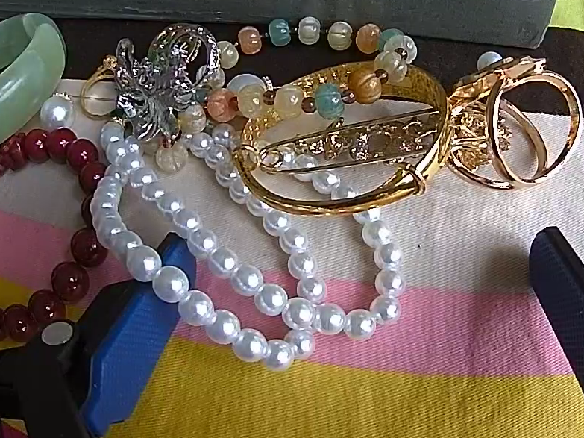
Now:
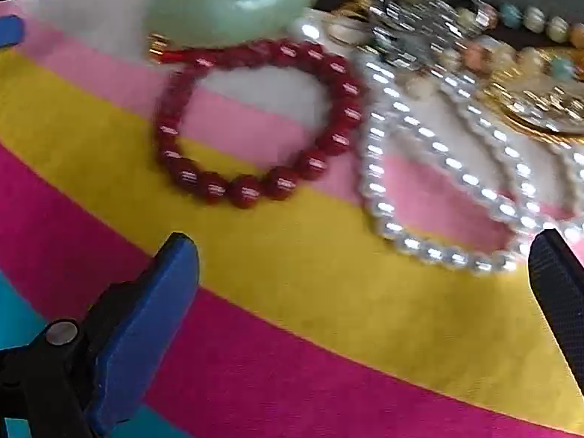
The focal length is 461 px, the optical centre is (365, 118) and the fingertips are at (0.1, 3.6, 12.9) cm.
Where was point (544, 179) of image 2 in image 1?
[331, 248]
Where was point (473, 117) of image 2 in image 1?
[233, 183]
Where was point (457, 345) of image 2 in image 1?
out of view
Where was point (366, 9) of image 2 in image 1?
[115, 70]
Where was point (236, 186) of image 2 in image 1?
[10, 318]
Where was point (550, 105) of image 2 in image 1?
[326, 147]
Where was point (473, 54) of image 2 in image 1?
[218, 107]
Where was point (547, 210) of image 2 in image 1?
[339, 289]
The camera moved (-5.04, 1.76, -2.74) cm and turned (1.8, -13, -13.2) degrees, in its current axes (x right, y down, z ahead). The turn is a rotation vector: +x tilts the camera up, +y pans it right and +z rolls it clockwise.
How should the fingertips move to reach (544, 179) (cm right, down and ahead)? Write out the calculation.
Match in image 1: (331, 248)
Lens distortion: too large to triangulate
Estimated depth ≈ 14.6 cm
Right of the camera ≈ 6.1 cm
Down from the camera ≈ 2.1 cm
From the fingertips = (right, down, depth) − fingertips = (6.1, 2.1, 14.6) − (0.1, 3.6, 12.9) = (6.0, -1.5, 1.7) cm
Between the fingers? no
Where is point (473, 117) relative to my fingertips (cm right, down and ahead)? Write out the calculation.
Match in image 1: (233, 183)
Lens distortion: small
With the camera's turn undone = (233, 183) rotated by (-1.8, 13, 13.2) degrees = (327, 176)
Disparity in x = 327 − 473 = -146 px
Pixels from centre = 327 − 365 = -38 px
Depth = (focal length × move right − pixels from centre × move ahead) ÷ disparity = (461 × (-5.04) − (-38) × (-2.74)) ÷ (-146) = (-2323.44 − 104.12) ÷ (-146) = -2427.56 ÷ (-146) = 16.6 cm
Right of the camera = (x − centre x) × depth ÷ focal length = (473 − 365) × 16.6 ÷ 461 = 3.9 cm
Down from the camera = (y − centre y) × depth ÷ focal length = (117 − 118) × 16.6 ÷ 461 = 0.0 cm
From the fingertips = (right, down, depth) − fingertips = (3.9, 0.0, 16.6) − (0.1, 3.6, 12.9) = (3.8, -3.6, 3.7) cm
Between the fingers? no
